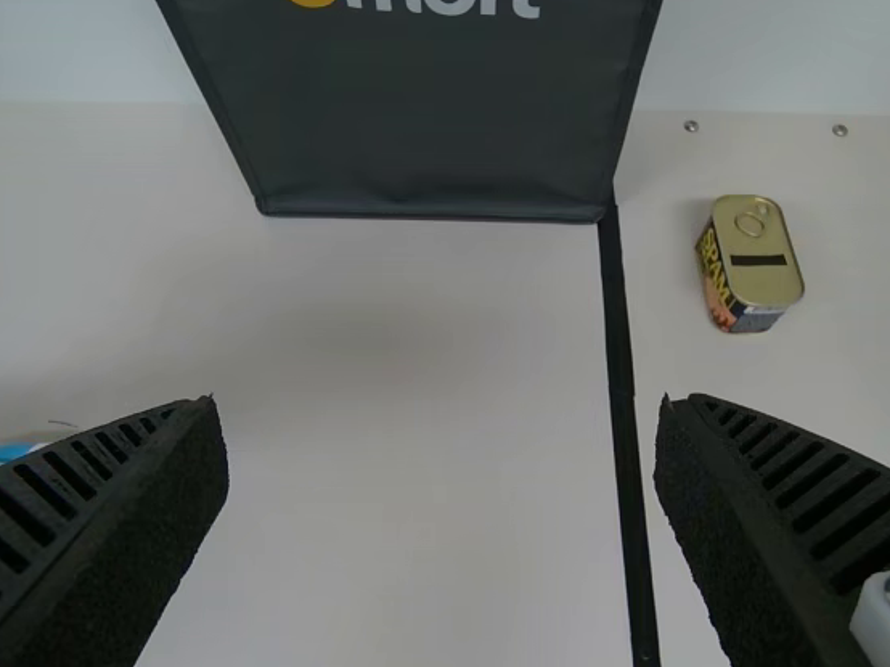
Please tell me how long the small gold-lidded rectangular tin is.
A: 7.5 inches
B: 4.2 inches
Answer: B: 4.2 inches
